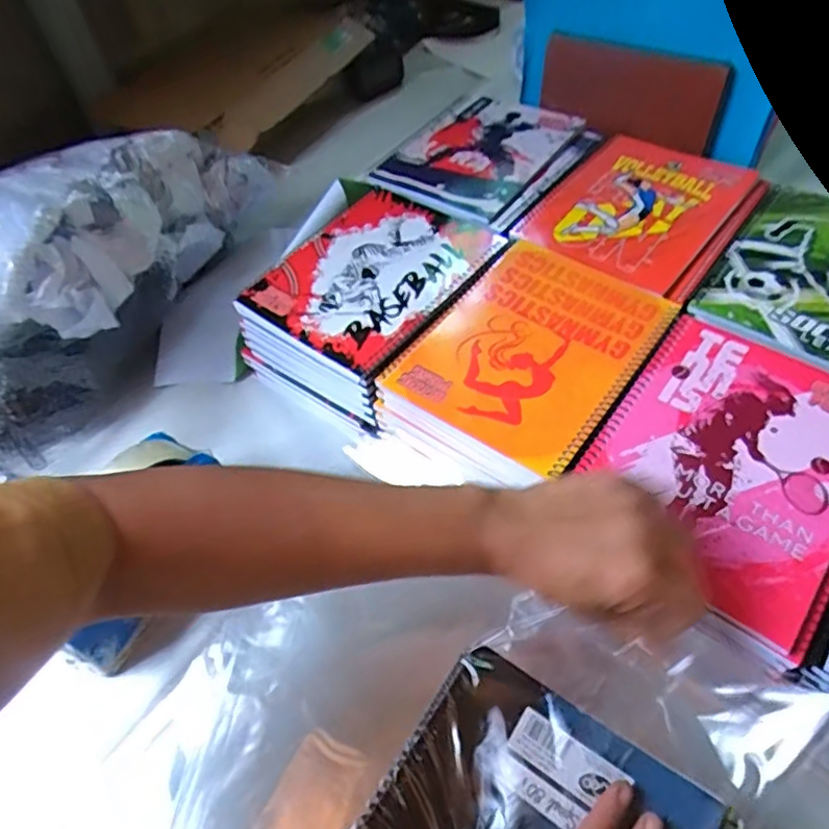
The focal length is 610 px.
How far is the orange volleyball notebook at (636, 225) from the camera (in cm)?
55.9
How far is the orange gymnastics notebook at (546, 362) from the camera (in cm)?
46.9
